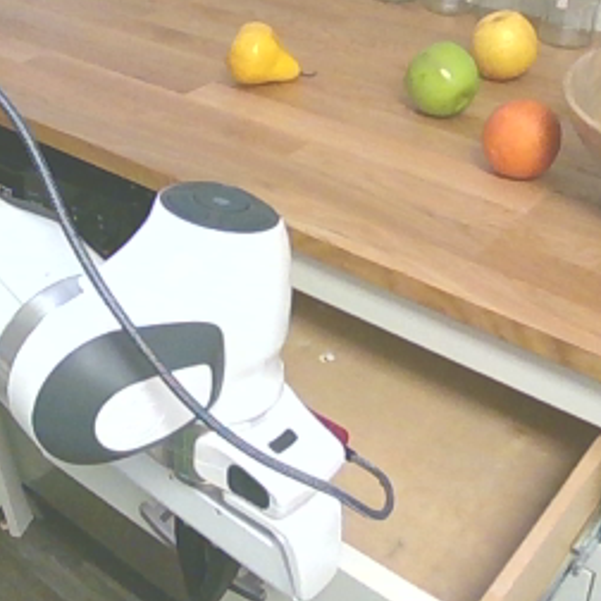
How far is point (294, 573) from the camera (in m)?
0.575
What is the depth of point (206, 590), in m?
0.677
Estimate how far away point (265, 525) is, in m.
0.584
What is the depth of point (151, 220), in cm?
50.4
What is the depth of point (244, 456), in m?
0.551
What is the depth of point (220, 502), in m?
0.606
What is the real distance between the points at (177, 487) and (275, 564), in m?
0.091
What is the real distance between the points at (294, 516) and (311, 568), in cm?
3.7
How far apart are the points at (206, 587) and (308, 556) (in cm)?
15.1
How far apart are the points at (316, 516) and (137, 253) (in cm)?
19.9
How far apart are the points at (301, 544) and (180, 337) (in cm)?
16.3
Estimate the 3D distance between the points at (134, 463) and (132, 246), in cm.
23.3
